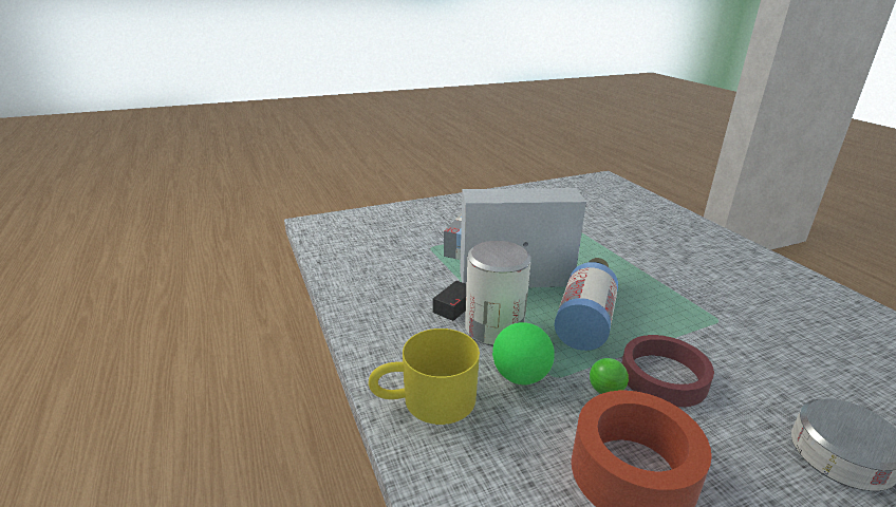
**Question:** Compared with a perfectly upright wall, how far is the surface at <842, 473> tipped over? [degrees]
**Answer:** 0°

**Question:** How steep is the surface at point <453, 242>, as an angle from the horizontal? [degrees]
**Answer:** 90°

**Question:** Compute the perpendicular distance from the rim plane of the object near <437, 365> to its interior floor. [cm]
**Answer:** 6 centimeters

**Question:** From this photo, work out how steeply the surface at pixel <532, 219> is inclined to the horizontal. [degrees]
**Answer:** 90°

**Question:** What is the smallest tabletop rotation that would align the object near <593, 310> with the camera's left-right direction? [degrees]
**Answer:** 69°

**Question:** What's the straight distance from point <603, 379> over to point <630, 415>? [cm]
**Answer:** 5 centimeters

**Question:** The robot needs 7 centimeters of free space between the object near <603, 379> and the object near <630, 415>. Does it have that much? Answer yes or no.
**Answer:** No

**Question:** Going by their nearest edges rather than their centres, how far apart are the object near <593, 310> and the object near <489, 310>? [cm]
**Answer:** 4 centimeters

